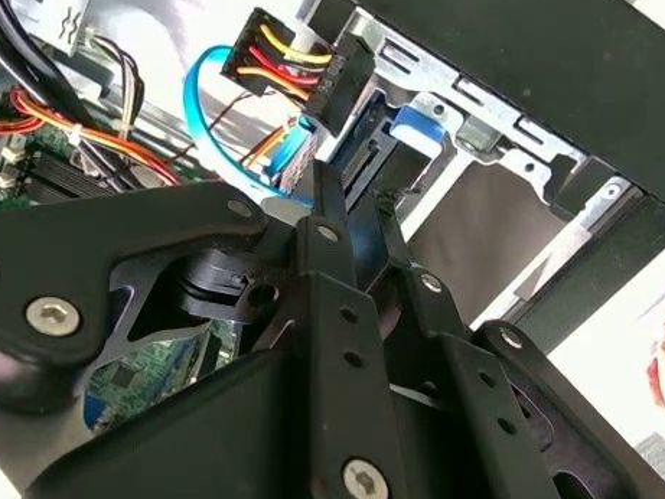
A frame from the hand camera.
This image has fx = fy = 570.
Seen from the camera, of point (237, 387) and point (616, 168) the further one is point (616, 168).
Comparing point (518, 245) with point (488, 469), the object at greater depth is point (518, 245).
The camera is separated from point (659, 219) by 0.18m.
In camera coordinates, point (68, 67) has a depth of 0.32m.
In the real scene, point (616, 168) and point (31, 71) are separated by 0.22m, point to point.
